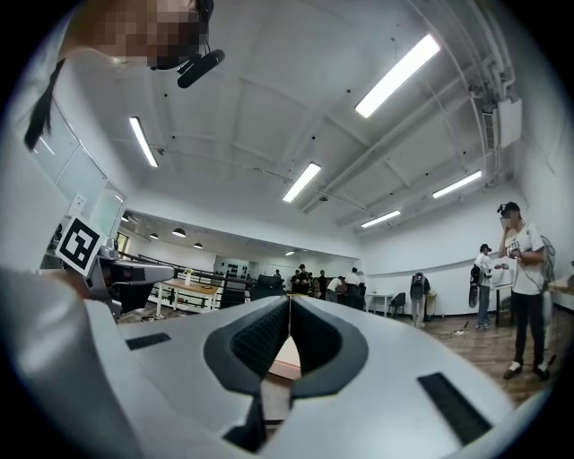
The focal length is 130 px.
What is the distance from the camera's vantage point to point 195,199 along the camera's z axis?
10.656ft

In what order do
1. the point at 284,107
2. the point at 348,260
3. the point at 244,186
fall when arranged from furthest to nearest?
the point at 348,260 > the point at 244,186 > the point at 284,107

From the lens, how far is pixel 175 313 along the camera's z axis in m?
2.116

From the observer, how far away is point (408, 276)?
3332mm

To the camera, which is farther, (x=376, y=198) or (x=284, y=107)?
(x=376, y=198)

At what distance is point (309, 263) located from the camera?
20.107 ft

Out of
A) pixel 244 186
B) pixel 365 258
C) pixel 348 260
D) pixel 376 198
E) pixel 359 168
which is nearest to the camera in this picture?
pixel 359 168

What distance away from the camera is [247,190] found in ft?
13.008

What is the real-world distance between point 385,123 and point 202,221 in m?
4.537

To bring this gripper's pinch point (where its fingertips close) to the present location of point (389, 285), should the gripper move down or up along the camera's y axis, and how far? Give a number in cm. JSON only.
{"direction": "down", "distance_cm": 184.9}

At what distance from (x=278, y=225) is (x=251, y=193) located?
1300mm

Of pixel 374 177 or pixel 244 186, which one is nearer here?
pixel 374 177

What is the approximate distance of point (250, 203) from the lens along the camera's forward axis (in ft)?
12.743

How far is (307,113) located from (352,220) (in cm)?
358.5

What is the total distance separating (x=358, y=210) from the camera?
416.7 cm

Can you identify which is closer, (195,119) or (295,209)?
(195,119)

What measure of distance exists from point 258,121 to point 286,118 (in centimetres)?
54.4

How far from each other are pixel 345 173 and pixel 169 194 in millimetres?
4594

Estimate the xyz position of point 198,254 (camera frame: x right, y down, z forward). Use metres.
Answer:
(-3.709, 0.970, 4.852)

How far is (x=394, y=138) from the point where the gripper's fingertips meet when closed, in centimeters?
304.5

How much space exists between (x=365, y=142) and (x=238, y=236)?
12.127 feet

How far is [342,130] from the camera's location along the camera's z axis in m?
2.085

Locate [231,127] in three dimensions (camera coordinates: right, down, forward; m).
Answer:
(-1.199, -2.117, 2.272)

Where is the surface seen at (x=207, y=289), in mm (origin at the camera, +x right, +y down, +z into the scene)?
(-1595, 1141, 2267)

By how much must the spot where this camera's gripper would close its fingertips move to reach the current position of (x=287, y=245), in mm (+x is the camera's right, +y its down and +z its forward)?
(-69, 390, 3878)

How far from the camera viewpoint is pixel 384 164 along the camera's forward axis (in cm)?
244.2

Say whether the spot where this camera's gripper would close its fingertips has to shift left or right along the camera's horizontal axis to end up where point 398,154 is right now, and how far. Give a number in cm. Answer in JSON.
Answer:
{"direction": "right", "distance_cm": 221.6}
